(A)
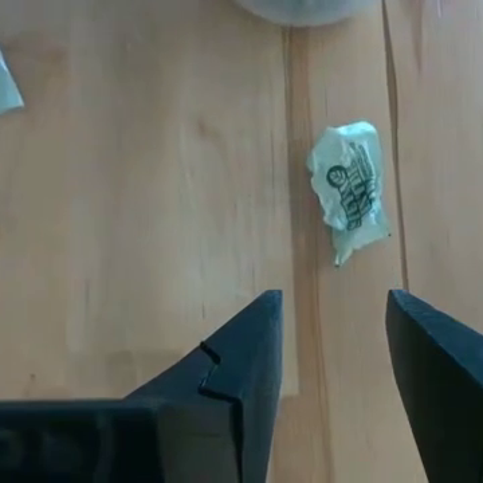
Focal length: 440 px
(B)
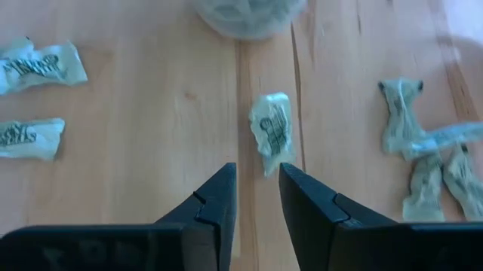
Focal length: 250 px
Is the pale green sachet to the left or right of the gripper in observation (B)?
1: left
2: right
1
